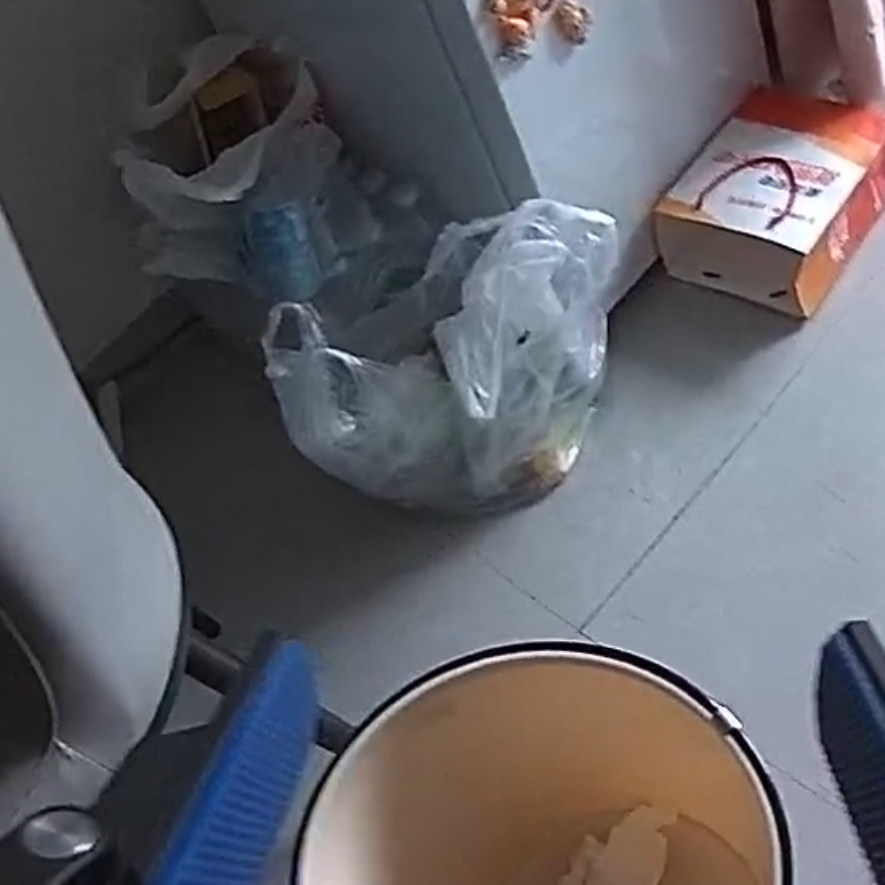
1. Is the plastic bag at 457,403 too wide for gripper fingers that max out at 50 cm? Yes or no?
No
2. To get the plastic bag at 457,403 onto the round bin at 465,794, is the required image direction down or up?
Down
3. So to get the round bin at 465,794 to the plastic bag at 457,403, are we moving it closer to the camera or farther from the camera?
Farther
